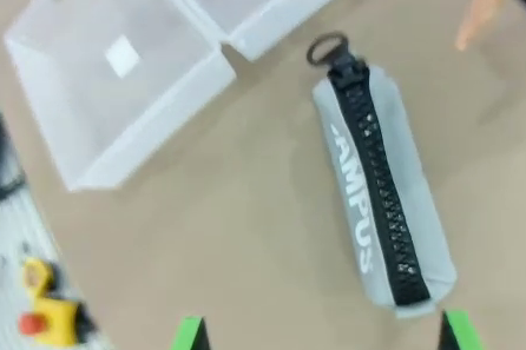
> What would you say the width of the grey pouch is?
7.5 centimeters.
> What distance is the grey pouch from the camera at?
30.4 centimeters.
